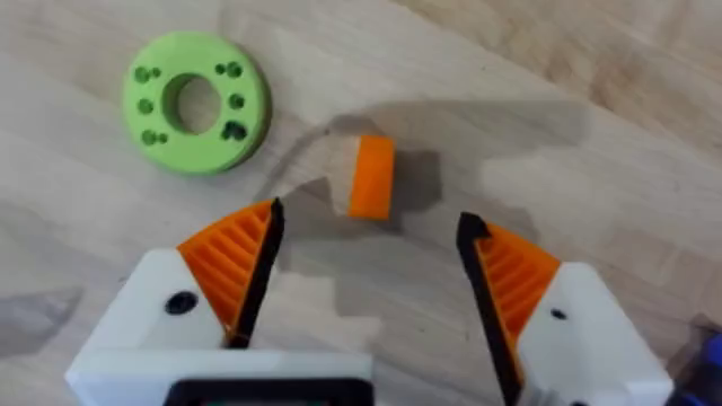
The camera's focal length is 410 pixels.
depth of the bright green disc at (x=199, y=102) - 0.28 metres
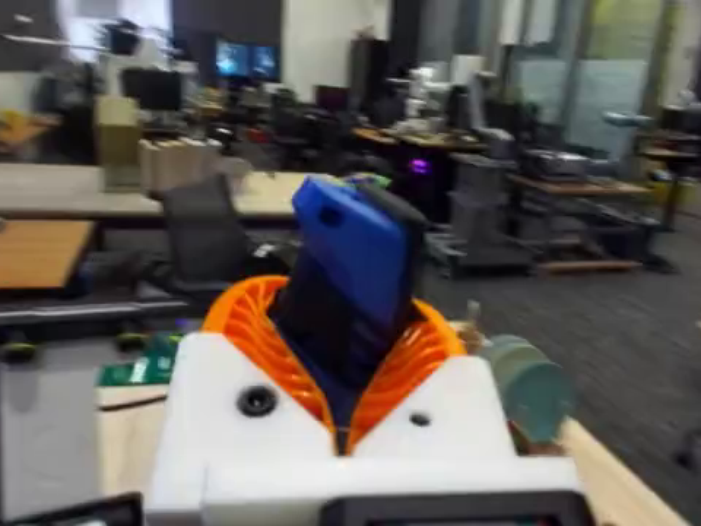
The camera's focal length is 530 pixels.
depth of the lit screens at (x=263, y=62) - 6.78 metres
